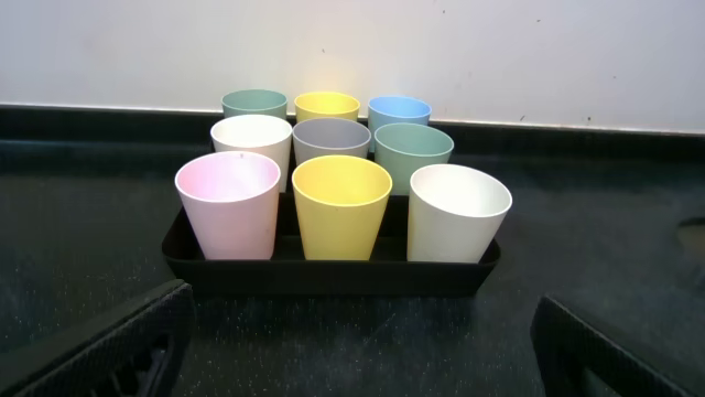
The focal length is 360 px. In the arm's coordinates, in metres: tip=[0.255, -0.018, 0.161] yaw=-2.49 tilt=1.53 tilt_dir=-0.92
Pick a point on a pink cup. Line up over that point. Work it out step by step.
Pink cup: pixel (229, 204)
Going straight down, the gripper lands: below the picture
Gap right in the picture ~ -0.082 m
Gap up in the picture ~ 0.132 m
Picture right, in the arm's axes = (cos(yaw), sin(yaw)) = (cos(-2.49), sin(-2.49)) = (-0.795, -0.606)
Picture up, in the arm's axes = (-sin(yaw), cos(yaw)) = (0.606, -0.795)
Move = gap right * picture right + gap up * picture up = -0.082 * (-0.795, -0.606) + 0.132 * (0.606, -0.795) = (0.145, -0.055) m
New position = tip + move = (0.255, -0.018) + (0.145, -0.055) = (0.400, -0.073) m
Distance to move = sqrt(0.145**2 + (-0.055)**2) = 0.155 m
Lined up already (within 0.02 m)? 0.155 >= 0.02, so no
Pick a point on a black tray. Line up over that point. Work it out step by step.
Black tray: pixel (331, 275)
Going straight down, the gripper lands: below the picture
Gap right in the picture ~ -0.012 m
Gap up in the picture ~ 0.139 m
Picture right, in the arm's axes = (cos(yaw), sin(yaw)) = (cos(-2.49), sin(-2.49)) = (-0.795, -0.606)
Picture up, in the arm's axes = (-sin(yaw), cos(yaw)) = (0.606, -0.795)
Move = gap right * picture right + gap up * picture up = -0.012 * (-0.795, -0.606) + 0.139 * (0.606, -0.795) = (0.094, -0.103) m
New position = tip + move = (0.255, -0.018) + (0.094, -0.103) = (0.349, -0.121) m
Distance to move = sqrt(0.094**2 + (-0.103)**2) = 0.139 m
Lined up already (within 0.02 m)? 0.139 >= 0.02, so no
